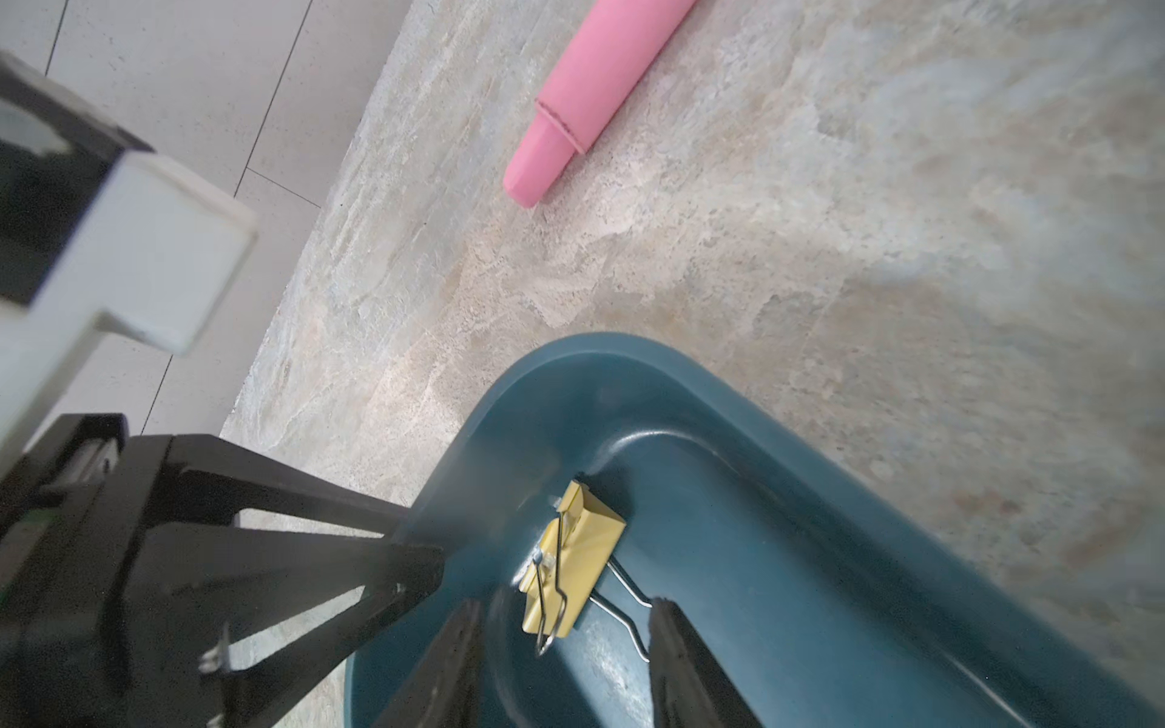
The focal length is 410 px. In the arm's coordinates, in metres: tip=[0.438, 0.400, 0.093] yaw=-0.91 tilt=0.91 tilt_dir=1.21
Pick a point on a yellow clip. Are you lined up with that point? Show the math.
Yellow clip: at (592, 524)
Spot straight below the gripper: (667, 581)
Gap right in the picture: about -0.020 m
Gap up in the picture: about 0.018 m
Picture right, in the arm's axes = (cos(yaw), sin(yaw)) = (cos(-0.91), sin(-0.91)) = (0.614, -0.790)
Picture up, in the arm's axes = (-sin(yaw), cos(yaw)) = (0.790, 0.614)
Move = gap right * picture right + gap up * picture up = -0.020 * (0.614, -0.790) + 0.018 * (0.790, 0.614) = (0.002, 0.027) m
Target = tip + move = (0.438, 0.400) + (0.002, 0.027) = (0.440, 0.427) m
Length of the move = sqrt(0.002^2 + 0.027^2) = 0.027 m
Lined up (within 0.02 m)? 0.027 >= 0.02, so no
